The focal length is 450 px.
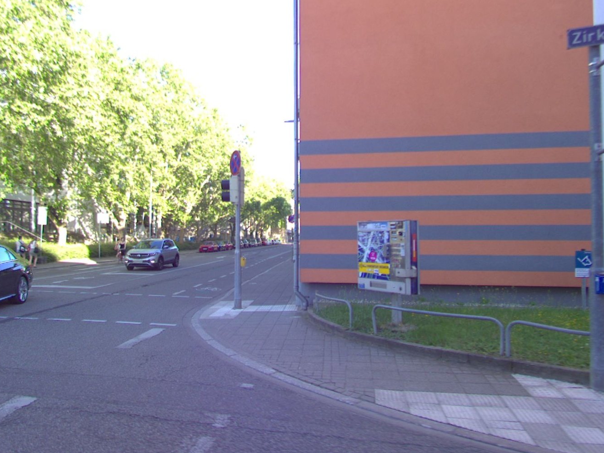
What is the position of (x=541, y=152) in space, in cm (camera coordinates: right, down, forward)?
(440, -134, 911)

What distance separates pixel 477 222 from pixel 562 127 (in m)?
2.27

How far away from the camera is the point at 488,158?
912 cm

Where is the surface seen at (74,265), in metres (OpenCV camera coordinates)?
(-15.72, 2.60, 29.66)

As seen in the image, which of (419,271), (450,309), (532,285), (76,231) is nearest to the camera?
(419,271)

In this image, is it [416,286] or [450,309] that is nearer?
[416,286]

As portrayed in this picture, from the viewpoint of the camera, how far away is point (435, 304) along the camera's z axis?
9046 mm

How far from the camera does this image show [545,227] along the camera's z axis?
905cm

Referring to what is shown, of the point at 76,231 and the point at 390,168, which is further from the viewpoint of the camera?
the point at 76,231

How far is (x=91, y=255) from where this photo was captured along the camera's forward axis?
33.6 meters

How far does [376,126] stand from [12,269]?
860 cm

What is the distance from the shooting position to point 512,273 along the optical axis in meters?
9.04

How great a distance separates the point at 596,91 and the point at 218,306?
8.54 metres

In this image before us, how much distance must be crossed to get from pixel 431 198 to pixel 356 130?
194 cm

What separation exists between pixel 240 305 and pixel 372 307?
3.86m

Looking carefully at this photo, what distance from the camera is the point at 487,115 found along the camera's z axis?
9.15 meters

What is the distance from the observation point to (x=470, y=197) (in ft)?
29.8

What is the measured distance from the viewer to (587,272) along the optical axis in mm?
8569

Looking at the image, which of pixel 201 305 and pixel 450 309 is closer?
pixel 450 309

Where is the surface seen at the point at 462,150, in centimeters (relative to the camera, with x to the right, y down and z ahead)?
(303, -141, 915)

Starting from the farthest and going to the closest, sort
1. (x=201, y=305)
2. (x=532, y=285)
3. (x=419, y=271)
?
(x=201, y=305) > (x=532, y=285) > (x=419, y=271)

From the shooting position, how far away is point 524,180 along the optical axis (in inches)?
358

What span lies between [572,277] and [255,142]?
50.6 m
